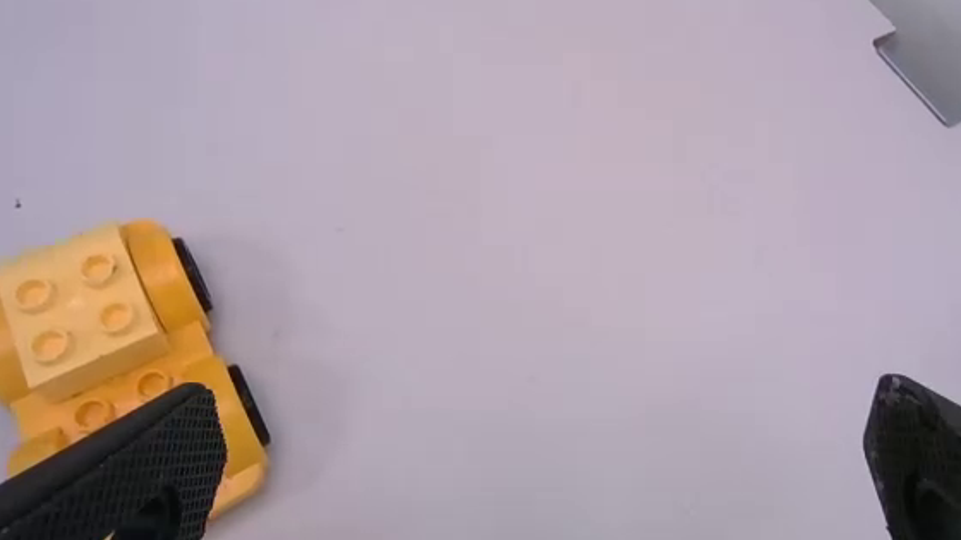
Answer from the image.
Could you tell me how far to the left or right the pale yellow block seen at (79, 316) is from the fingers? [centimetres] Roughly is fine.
Estimate: 13cm left.
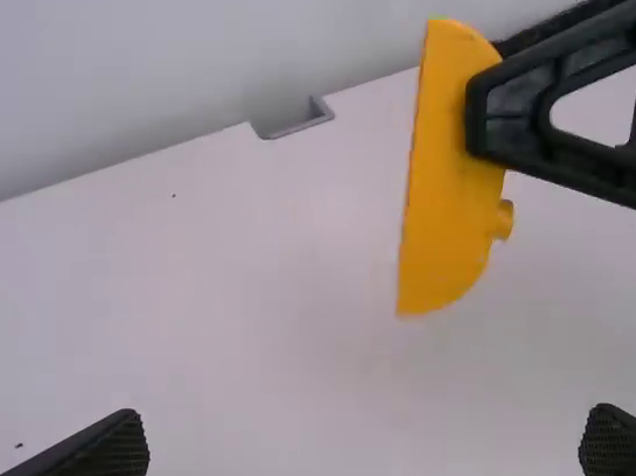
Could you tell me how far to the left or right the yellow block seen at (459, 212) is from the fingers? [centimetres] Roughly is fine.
Estimate: 2cm right.
